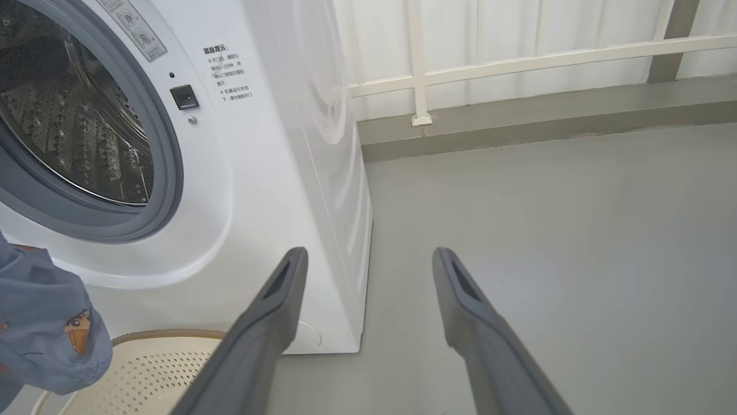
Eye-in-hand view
Which sits in front relative to the camera, pixel (x=353, y=279) or the railing at (x=529, y=62)?
Answer:
pixel (x=353, y=279)
Estimate depth: pixel (x=594, y=207). I need it in centimetres. No need to be exact.
Answer:
73 cm
How much distance separates the camera from pixel (x=47, y=187) in centimetres? No need to be exact.
Answer:
43 cm
Guess how far pixel (x=83, y=374) is from the lens. I need it in centimetres. No need to be exact.
Answer:
26 cm
